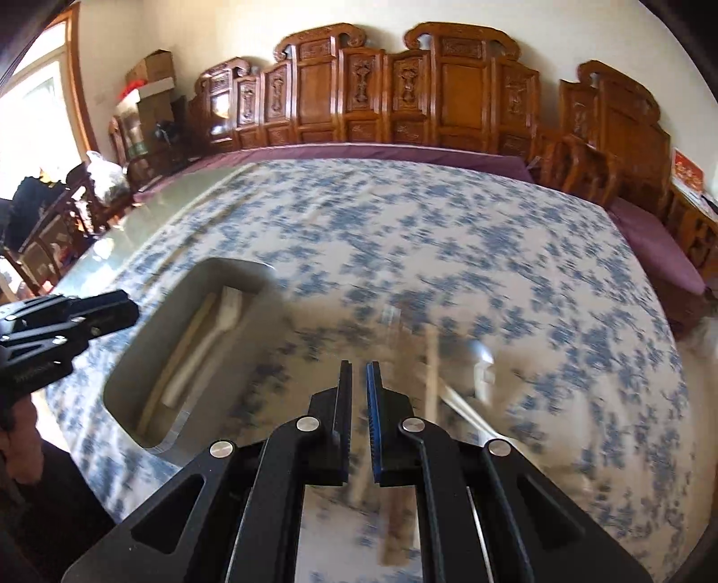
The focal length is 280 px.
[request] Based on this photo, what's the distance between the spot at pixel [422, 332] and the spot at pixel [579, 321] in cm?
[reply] As the crow flies, the spot at pixel [422, 332] to the spot at pixel [579, 321] is 19.7 cm.
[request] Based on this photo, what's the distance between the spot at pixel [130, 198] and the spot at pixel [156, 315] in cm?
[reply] As the crow flies, the spot at pixel [130, 198] to the spot at pixel [156, 315] is 172.0 cm.
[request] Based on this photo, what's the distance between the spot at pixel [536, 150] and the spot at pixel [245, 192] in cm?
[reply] As the crow flies, the spot at pixel [536, 150] to the spot at pixel [245, 192] is 111.8 cm.
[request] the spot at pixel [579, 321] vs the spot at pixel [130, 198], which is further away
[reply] Of the spot at pixel [579, 321] and the spot at pixel [130, 198], the one with the larger depth is the spot at pixel [130, 198].
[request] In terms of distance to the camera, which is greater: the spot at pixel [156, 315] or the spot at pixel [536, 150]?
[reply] Between the spot at pixel [156, 315] and the spot at pixel [536, 150], the object deeper in the scene is the spot at pixel [536, 150].
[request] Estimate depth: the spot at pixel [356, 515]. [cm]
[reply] In this image, the depth of the spot at pixel [356, 515] is roughly 15.4 cm.
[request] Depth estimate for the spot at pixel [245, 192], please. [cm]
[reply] The z-distance from the camera to the spot at pixel [245, 192] is 55.1 cm.
